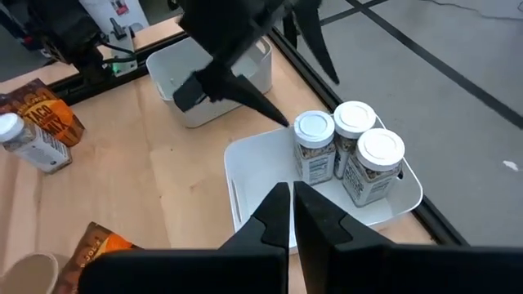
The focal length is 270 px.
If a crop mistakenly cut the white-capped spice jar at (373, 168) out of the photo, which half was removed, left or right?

right

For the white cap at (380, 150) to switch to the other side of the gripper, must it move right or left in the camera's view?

left

